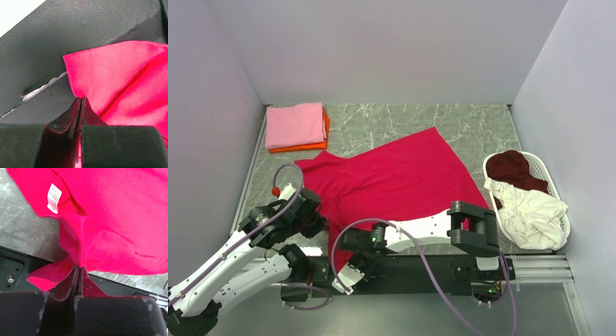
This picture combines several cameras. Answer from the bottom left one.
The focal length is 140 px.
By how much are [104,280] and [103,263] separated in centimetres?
8.2

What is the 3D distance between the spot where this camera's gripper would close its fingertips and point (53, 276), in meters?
0.109

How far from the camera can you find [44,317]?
3.7 centimetres

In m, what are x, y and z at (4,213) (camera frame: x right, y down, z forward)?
(-0.122, -0.060, 0.212)

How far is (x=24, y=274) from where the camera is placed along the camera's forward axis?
27.3cm

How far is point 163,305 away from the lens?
725 mm

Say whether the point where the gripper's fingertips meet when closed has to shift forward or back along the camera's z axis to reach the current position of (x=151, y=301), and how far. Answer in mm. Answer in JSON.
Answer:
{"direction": "back", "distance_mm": 117}

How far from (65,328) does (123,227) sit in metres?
0.288

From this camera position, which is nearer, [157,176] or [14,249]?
[14,249]

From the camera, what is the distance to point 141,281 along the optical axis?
1.635 feet

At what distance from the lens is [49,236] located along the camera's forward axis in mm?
261

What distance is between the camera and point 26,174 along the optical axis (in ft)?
0.640

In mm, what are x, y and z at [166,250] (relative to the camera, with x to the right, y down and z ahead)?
(271, -6, 443)

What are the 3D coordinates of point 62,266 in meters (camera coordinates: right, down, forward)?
(-0.039, 0.026, 0.255)

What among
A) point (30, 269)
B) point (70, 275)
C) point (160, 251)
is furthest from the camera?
point (160, 251)

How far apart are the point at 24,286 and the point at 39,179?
205mm

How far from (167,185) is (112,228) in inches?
6.77

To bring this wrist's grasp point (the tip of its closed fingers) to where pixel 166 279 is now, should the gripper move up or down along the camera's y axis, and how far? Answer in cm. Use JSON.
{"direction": "down", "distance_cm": 9.9}

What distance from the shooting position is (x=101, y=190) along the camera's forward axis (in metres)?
0.252

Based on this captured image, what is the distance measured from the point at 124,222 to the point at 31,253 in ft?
0.687

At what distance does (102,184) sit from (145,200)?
0.124 m

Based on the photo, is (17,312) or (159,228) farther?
(159,228)

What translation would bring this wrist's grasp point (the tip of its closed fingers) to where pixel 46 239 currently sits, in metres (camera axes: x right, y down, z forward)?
(-0.067, -0.043, 0.113)

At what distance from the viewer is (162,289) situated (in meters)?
0.619

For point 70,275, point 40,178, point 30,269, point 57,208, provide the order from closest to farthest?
1. point 70,275
2. point 40,178
3. point 57,208
4. point 30,269

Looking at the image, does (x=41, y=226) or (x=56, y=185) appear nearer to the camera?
(x=56, y=185)

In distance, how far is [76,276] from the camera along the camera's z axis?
111 millimetres
